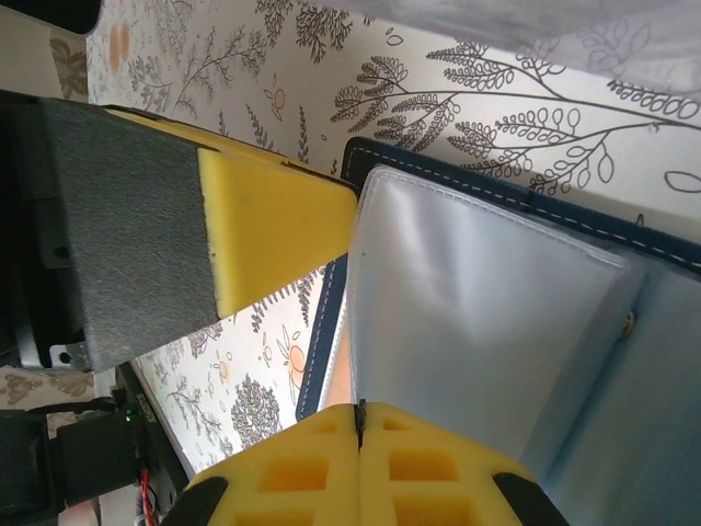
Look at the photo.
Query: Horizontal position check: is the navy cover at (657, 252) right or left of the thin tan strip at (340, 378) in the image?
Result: right
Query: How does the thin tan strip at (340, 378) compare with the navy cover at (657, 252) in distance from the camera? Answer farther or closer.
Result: farther
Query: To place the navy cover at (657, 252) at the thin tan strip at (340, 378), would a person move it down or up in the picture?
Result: down
